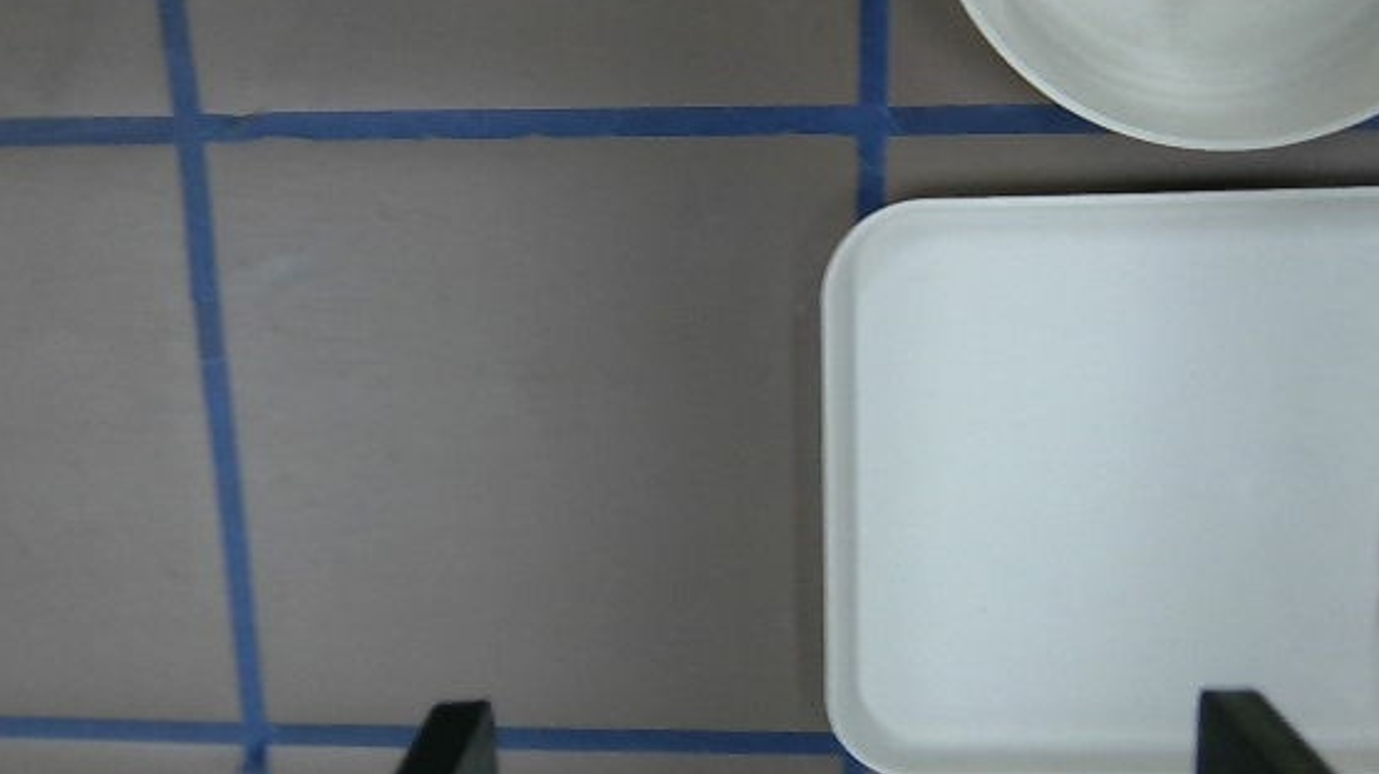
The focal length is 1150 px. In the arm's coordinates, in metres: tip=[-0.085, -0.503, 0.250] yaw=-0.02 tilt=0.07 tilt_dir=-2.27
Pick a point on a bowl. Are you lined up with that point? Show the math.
Bowl: pixel (1325, 31)
Going straight down, the gripper lands at: (821, 351)
Offset right in the picture ≈ 0.164 m
Offset up in the picture ≈ 0.106 m
Picture right, in the arm's axes = (cos(yaw), sin(yaw)) = (cos(-0.02), sin(-0.02)) = (1.000, -0.020)
Picture up, in the arm's axes = (-sin(yaw), cos(yaw)) = (0.020, 1.000)
Move = offset right · picture right + offset up · picture up = 0.164 · (1.000, -0.020) + 0.106 · (0.020, 1.000) = (0.166, 0.103) m
Target = tip + move = (-0.085, -0.503) + (0.166, 0.103) = (0.081, -0.400) m
Distance to move = √(0.166² + 0.103²) = 0.195 m
Lined up (within 0.02 m)? 0.195 ≥ 0.02, so no
